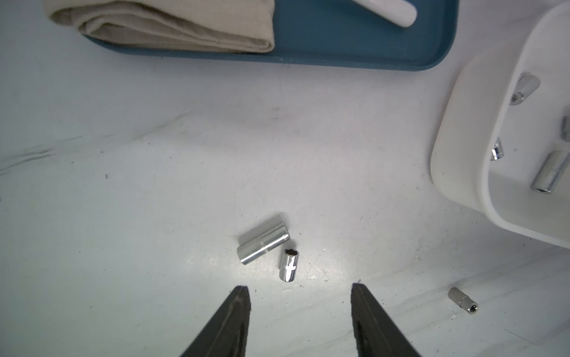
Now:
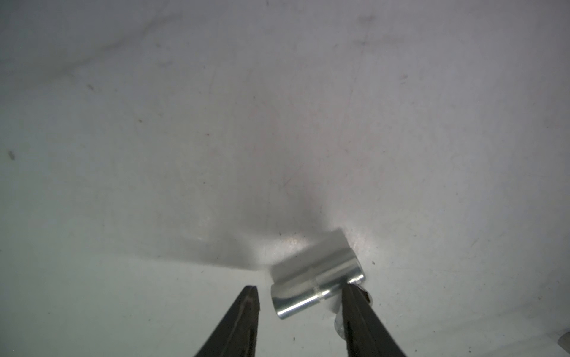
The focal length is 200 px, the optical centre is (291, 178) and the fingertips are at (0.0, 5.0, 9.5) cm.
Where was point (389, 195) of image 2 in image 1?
[301, 190]
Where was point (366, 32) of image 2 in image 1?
[276, 114]
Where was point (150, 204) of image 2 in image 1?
[171, 200]
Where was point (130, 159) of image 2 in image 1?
[163, 176]
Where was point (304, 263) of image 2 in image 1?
[257, 233]
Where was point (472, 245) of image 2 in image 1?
[360, 221]
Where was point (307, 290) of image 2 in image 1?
[258, 247]
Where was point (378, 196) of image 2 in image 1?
[295, 192]
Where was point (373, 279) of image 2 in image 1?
[302, 245]
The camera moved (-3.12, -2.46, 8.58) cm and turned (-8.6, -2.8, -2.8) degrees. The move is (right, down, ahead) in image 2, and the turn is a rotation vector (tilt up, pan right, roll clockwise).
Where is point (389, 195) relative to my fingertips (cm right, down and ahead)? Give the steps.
In image 1: (301, 190)
Lens distortion: small
Without the rotation = (301, 190) rotated by (8.6, 2.8, 2.8) degrees = (311, 161)
Shift in x = 311 - 389 = -78 px
Pixels from centre = 311 - 291 = 20 px
Depth = (focal length * move right - pixels from centre * move ahead) / shift = (200 * (-3.12) - 20 * 8.58) / (-78) = (-624 - 171.6) / (-78) = -795.6 / (-78) = 10.2 cm
Right of the camera = (x - centre x) * depth / focal length = (389 - 291) * 10.2 / 200 = 5.0 cm
Down from the camera = (y - centre y) * depth / focal length = (195 - 178) * 10.2 / 200 = 0.9 cm
Offset = (right, down, depth) - fingertips = (5.0, 0.9, 10.2) - (0.0, 5.0, 9.5) = (5.0, -4.1, 0.7) cm
Between the fingers? no
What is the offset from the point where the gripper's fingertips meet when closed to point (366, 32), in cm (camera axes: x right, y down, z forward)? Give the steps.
In image 1: (276, 114)
Lens distortion: small
Without the rotation = (276, 114) rotated by (8.6, 2.8, 2.8) degrees = (289, 79)
Shift in x = 289 - 366 = -77 px
Pixels from centre = 289 - 291 = -2 px
Depth = (focal length * move right - pixels from centre * move ahead) / shift = (200 * (-3.12) - (-2) * 8.58) / (-77) = (-624 - (-17.16)) / (-77) = -606.84 / (-77) = 7.9 cm
Right of the camera ~ 2.9 cm
Down from the camera ~ -5.4 cm
Offset = (right, down, depth) - fingertips = (2.9, -5.4, 7.9) - (0.0, 5.0, 9.5) = (2.9, -10.4, -1.6) cm
Between the fingers? no
